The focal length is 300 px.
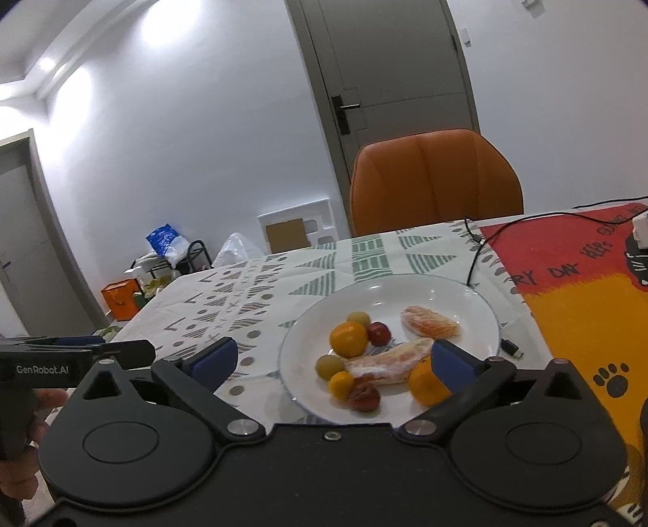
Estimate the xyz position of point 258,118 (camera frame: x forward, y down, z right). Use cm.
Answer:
(155.6, -85.6, -43.1)

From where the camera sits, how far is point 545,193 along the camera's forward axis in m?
0.962

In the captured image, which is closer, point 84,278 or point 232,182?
point 232,182

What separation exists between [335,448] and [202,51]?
203.8cm

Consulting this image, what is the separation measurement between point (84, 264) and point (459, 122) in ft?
10.264

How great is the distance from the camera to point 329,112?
4.951 ft

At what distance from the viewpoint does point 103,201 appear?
1.857 metres

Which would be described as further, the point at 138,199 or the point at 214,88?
the point at 138,199

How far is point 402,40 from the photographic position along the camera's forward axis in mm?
1275

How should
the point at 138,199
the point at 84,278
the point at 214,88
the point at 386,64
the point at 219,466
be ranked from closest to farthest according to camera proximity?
the point at 219,466, the point at 386,64, the point at 214,88, the point at 138,199, the point at 84,278

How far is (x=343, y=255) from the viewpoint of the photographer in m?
0.512

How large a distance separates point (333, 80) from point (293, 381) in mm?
1623

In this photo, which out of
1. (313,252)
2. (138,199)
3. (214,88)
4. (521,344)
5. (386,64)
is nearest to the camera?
(521,344)

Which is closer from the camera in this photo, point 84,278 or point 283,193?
point 283,193

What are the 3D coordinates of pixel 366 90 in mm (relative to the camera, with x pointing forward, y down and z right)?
(1435, -960, 180)

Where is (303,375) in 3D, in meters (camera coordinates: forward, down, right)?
(0.265, 0.098, -0.027)

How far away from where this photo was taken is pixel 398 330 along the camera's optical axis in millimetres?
311

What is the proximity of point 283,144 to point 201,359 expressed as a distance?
5.592ft

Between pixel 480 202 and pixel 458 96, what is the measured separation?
105.5 cm

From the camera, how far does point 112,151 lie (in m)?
1.671

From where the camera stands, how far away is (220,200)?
71.00 inches

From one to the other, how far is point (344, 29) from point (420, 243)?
1.490 m

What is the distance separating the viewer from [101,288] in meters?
2.212
